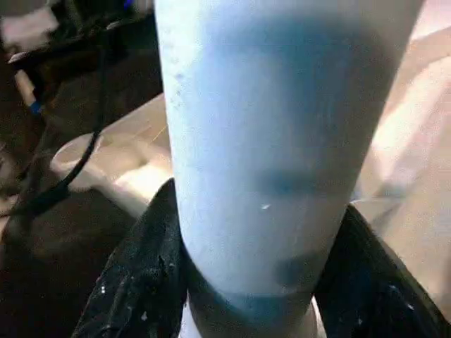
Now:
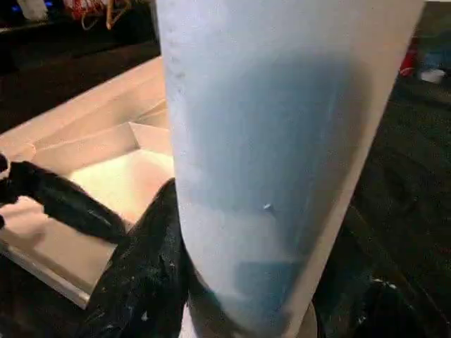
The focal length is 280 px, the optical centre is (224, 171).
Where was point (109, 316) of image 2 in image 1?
on the gripper
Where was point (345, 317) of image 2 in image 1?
on the gripper
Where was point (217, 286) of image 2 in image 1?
moved
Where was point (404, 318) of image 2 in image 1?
on the gripper
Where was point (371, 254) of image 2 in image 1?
on the gripper
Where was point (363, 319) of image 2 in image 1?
on the gripper
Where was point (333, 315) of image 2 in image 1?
on the gripper
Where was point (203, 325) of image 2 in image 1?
on the gripper
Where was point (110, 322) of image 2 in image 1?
on the gripper
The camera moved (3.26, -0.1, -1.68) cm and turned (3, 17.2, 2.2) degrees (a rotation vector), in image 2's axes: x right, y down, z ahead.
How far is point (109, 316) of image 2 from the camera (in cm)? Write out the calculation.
Same point in image 1: it moves with the camera, so can't triangulate
Depth by eye ≈ 5.3 cm
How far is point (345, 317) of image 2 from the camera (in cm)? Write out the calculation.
Same point in image 1: it moves with the camera, so can't triangulate
Depth by eye ≈ 6.6 cm
